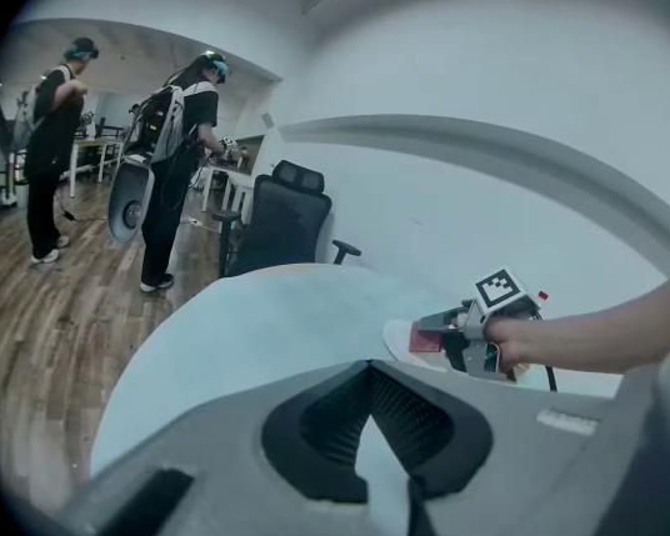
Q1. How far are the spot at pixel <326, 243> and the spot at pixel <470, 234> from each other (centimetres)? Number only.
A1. 98.3

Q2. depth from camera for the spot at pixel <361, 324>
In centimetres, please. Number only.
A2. 37.5

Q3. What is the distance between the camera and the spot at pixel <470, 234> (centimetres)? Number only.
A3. 69.3

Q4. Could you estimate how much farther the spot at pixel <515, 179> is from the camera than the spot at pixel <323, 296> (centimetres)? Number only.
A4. 11.2

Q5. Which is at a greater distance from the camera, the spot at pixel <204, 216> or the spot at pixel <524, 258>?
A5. spot at pixel <204, 216>

